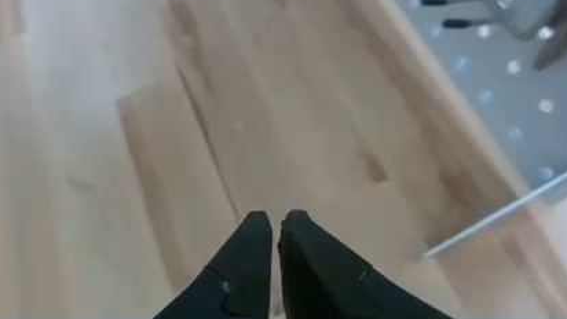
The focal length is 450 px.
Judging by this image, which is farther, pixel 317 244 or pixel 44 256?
pixel 44 256

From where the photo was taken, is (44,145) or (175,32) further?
(175,32)

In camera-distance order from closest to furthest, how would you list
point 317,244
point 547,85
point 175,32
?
point 317,244 < point 547,85 < point 175,32

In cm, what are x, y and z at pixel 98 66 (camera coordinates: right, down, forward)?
(-12.1, -6.1, 28.4)

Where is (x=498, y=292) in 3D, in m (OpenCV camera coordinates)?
(0.106, 0.066, 0.230)

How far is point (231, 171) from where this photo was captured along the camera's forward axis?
25.5 cm

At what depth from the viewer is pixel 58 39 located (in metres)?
0.29

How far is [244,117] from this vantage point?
10.65 inches

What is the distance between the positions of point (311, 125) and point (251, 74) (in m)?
0.05

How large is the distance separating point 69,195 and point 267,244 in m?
0.20

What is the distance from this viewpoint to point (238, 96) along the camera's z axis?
27.7 centimetres

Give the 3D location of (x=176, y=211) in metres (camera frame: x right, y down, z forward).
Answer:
(-0.059, 0.028, 0.243)

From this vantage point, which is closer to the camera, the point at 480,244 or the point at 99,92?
the point at 480,244

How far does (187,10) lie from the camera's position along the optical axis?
1.009ft

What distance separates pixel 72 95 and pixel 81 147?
39mm

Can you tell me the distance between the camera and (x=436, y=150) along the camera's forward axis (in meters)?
0.27

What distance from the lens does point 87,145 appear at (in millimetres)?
259

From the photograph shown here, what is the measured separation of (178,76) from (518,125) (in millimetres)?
196

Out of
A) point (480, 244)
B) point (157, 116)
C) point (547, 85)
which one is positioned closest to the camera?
point (547, 85)

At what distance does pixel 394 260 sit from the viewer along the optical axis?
0.24 meters

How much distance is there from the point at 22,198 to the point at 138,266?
80mm

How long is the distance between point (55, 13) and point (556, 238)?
0.34m

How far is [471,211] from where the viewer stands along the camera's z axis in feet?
0.82
